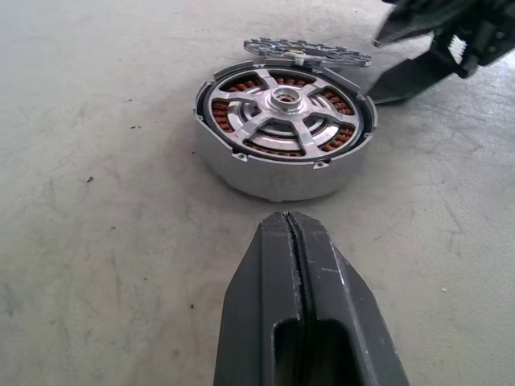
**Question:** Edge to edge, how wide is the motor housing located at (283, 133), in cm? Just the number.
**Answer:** 8.7

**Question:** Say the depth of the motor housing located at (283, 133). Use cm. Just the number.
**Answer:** 15.2

